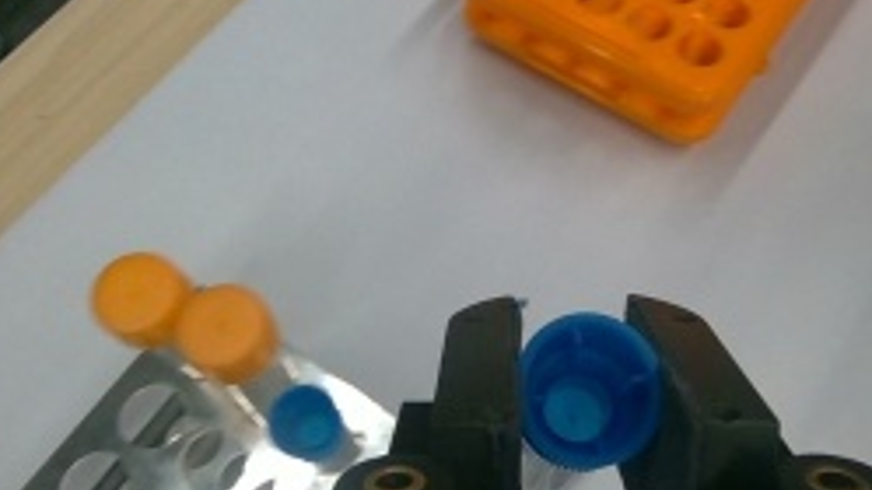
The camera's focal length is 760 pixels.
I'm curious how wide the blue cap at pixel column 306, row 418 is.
1.4 cm
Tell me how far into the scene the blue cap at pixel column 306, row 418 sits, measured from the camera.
16.2 cm
